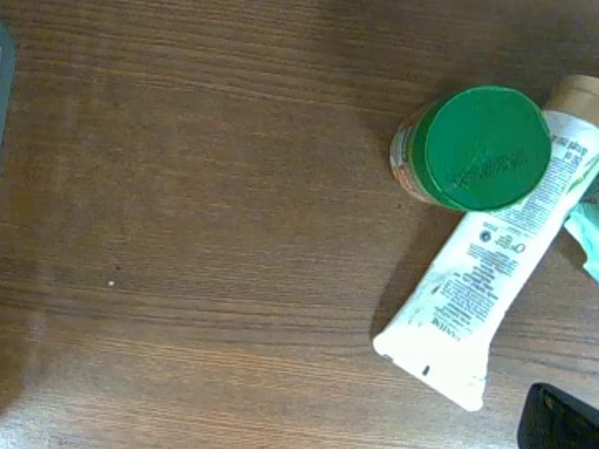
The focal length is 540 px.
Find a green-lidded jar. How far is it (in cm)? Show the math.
Location: (473, 144)
Endpoints: (470, 90), (470, 209)
Apparent span = 209 − 90 = 119 px
Physical span ≈ 6.1 cm
Distance = focal length × physical span ÷ apparent span = 540 × 6.1 ÷ 119 = 27.7 cm
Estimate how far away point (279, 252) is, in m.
0.369
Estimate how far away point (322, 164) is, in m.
0.362
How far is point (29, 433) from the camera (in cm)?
38.6
